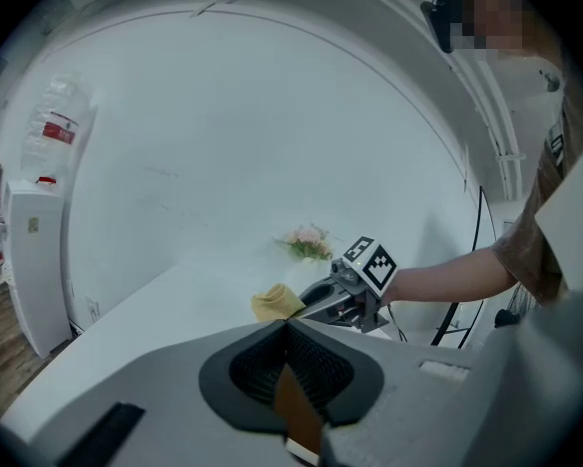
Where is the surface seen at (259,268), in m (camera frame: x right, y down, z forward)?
(-0.123, 0.133, 0.555)

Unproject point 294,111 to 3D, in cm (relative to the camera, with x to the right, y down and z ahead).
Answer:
(1.7, -51.3, 53.9)

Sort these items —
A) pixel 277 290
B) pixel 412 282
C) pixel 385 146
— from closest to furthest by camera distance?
1. pixel 277 290
2. pixel 412 282
3. pixel 385 146

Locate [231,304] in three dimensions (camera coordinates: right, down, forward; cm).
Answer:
(-17.9, 21.0, 40.1)

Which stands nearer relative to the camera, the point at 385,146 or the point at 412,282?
the point at 412,282

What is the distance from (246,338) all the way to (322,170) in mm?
627

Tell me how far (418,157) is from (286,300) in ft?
3.853

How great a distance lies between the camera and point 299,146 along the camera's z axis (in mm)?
556

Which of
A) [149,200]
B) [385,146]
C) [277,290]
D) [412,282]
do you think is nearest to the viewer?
[277,290]

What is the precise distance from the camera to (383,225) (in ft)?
2.306

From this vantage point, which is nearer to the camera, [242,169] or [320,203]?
[242,169]

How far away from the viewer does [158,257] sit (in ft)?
1.473

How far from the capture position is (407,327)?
2.957ft

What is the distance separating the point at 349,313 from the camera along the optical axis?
0.222 meters

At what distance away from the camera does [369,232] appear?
0.679m

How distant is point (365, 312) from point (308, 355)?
0.591 ft

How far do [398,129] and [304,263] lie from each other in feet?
3.186

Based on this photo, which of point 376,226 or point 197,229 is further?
point 376,226

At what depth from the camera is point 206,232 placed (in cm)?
49.4

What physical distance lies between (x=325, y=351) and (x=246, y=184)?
542mm

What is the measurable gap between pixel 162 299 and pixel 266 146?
0.588m

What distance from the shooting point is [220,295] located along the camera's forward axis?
16.56 inches

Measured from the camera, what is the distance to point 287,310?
20.8 centimetres
